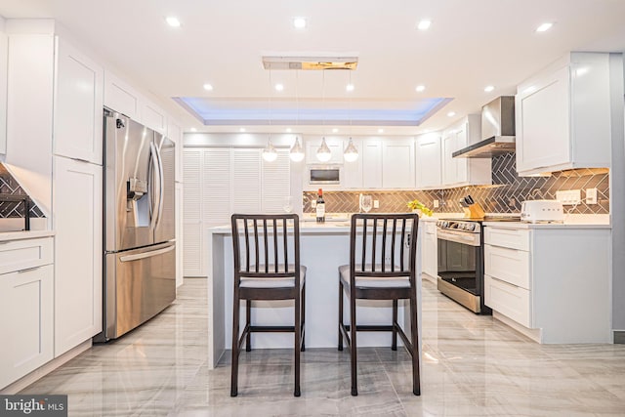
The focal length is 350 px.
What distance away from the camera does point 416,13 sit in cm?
232

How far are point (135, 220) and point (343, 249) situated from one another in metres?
1.90

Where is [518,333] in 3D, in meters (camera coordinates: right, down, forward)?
(1.85, 1.12, 3.16)

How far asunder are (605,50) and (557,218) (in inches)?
56.6

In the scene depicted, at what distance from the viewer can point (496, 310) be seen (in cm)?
345

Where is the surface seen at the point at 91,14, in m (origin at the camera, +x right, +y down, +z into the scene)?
(-1.47, -1.29, 2.33)

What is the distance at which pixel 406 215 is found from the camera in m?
2.00

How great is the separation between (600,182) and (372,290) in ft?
8.05

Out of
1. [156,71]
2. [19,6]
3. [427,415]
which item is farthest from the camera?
[156,71]

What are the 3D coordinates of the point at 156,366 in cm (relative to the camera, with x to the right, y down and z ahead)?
(-110, 111, 247)

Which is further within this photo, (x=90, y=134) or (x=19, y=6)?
(x=90, y=134)

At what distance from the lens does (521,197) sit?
164 inches

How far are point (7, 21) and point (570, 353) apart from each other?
4745mm

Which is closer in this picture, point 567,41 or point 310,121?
point 567,41

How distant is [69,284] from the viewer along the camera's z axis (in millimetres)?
2508

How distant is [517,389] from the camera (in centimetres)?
213

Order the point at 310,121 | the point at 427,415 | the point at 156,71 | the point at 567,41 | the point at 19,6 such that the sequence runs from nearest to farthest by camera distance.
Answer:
the point at 427,415 < the point at 19,6 < the point at 567,41 < the point at 156,71 < the point at 310,121

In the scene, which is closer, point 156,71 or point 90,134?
point 90,134

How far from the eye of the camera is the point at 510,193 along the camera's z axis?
4.40 metres

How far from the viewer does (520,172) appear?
3.65 m

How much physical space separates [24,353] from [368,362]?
2.18 meters

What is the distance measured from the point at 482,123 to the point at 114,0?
3.93 meters

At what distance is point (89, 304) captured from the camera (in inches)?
107
